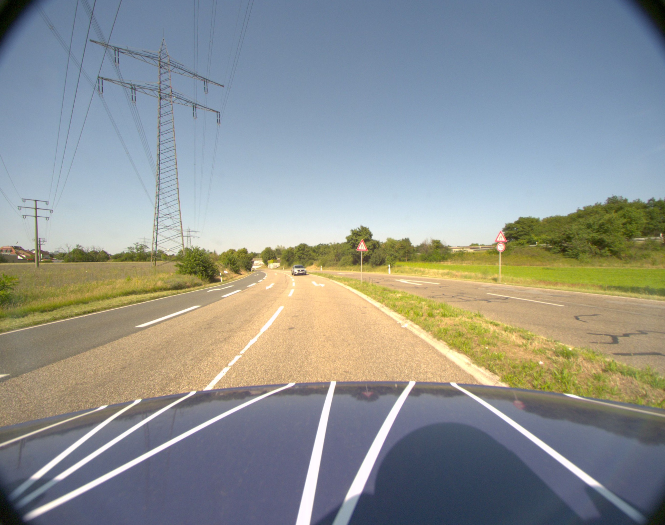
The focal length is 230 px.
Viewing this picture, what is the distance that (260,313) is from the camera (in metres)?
8.08

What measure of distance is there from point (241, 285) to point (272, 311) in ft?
44.8

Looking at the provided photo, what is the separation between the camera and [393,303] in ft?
26.7

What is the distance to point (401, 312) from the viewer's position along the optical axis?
6.63 m

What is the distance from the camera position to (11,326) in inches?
293

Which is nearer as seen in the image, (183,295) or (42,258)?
(183,295)

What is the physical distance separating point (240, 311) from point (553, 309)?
10.3m

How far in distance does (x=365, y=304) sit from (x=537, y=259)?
5110cm

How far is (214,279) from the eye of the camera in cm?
2764

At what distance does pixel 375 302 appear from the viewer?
8776 mm

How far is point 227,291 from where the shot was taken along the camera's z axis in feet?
51.9

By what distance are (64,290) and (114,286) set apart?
2917mm

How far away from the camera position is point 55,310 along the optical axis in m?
9.40

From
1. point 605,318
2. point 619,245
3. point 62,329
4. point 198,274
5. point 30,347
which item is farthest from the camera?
point 619,245

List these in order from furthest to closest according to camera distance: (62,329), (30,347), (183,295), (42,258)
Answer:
(42,258) > (183,295) > (62,329) > (30,347)

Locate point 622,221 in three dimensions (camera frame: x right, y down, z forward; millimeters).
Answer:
(46073, -6905, 37265)

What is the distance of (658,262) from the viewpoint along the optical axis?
1275 inches

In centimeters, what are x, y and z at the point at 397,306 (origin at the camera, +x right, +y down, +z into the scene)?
(211, 137, 777)

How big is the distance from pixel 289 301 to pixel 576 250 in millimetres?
52361

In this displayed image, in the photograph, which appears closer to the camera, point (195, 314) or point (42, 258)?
point (195, 314)

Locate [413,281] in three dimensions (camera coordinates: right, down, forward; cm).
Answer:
(637, 128, 1863)

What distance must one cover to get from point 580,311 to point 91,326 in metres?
14.5
